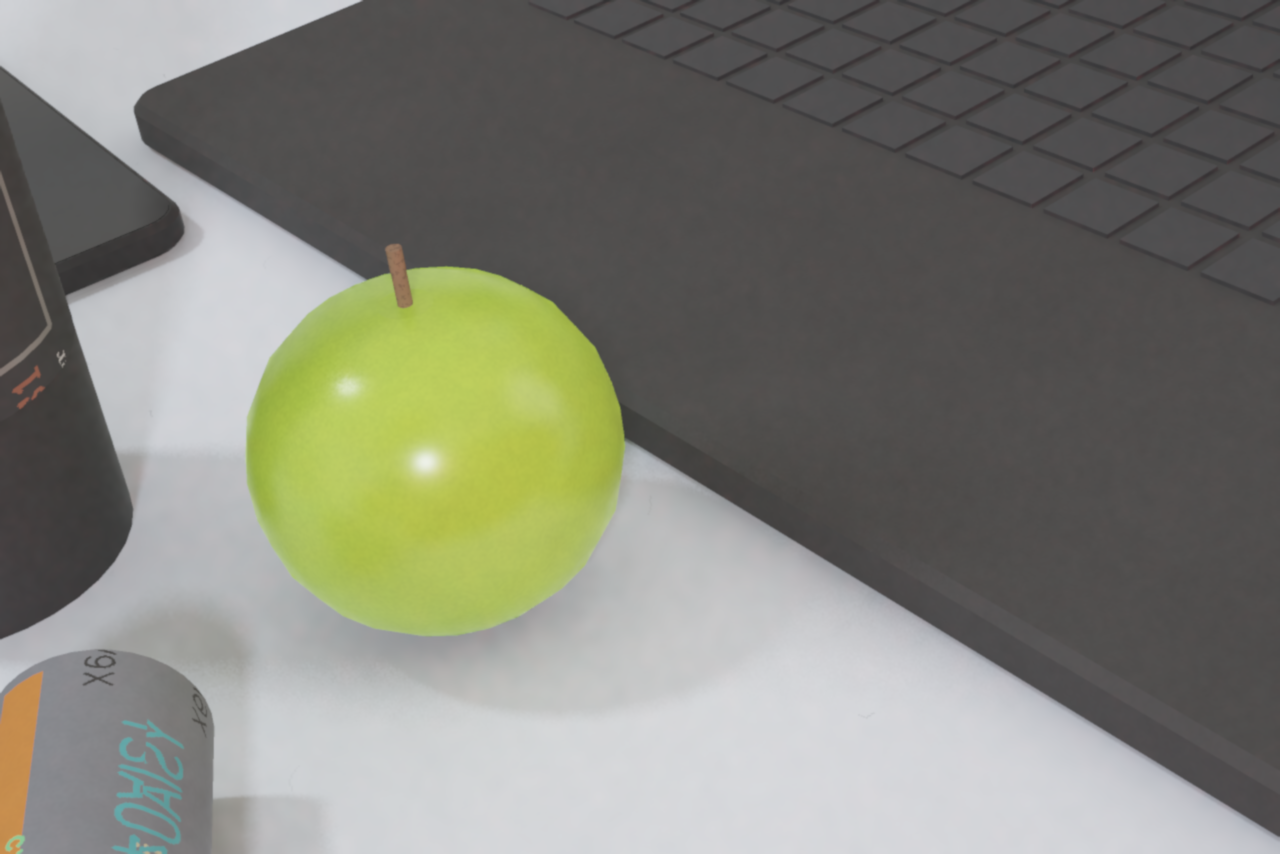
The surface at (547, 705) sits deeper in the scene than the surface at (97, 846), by 5.9 centimeters.
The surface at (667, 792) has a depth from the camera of 29.7 centimeters.
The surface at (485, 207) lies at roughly 42.6 centimeters from the camera.
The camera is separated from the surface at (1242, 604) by 29.9 centimeters.
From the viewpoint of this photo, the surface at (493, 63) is 48.5 centimeters away.
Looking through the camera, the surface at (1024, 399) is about 34.7 centimeters away.
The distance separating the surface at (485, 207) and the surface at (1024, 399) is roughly 13.4 centimeters.
